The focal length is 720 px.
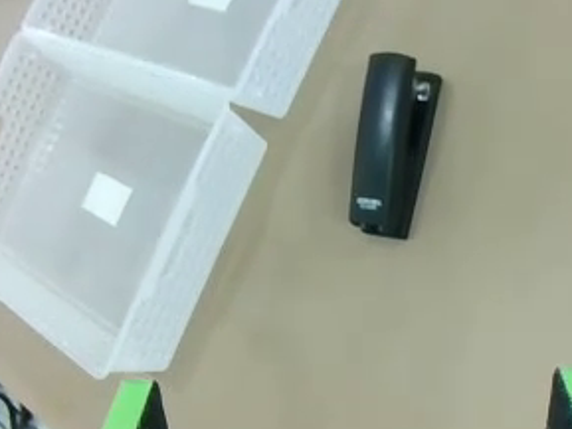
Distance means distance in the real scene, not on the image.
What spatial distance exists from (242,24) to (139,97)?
0.11 meters

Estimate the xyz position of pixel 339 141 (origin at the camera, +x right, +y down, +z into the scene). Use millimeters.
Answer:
(38, -53, 519)

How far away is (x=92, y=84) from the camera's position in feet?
2.20

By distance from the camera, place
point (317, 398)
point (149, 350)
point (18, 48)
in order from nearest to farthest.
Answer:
point (317, 398) → point (149, 350) → point (18, 48)

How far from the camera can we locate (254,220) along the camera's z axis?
1.767ft

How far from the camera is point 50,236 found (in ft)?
2.13

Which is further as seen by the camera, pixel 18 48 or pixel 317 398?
pixel 18 48

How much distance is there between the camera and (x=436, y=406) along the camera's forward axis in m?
0.43

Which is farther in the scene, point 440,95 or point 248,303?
point 248,303

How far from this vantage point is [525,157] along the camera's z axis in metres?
0.44

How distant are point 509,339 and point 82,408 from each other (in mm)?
357

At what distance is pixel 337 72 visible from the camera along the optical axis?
1.758 ft

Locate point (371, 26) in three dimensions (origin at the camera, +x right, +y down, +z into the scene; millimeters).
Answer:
(63, -142, 531)

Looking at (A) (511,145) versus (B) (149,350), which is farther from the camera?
(B) (149,350)

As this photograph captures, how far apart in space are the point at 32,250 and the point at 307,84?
31.0 centimetres

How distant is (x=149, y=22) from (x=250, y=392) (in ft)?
1.18

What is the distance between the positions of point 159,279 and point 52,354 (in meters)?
0.19

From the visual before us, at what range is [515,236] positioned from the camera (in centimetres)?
43.4

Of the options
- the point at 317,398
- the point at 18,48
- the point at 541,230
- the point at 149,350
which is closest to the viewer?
the point at 541,230

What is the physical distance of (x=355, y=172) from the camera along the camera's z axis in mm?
458

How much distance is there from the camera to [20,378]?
0.63 m

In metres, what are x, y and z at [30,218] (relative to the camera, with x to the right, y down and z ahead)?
(-0.248, 0.005, 0.670)

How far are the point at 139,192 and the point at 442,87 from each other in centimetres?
26.9
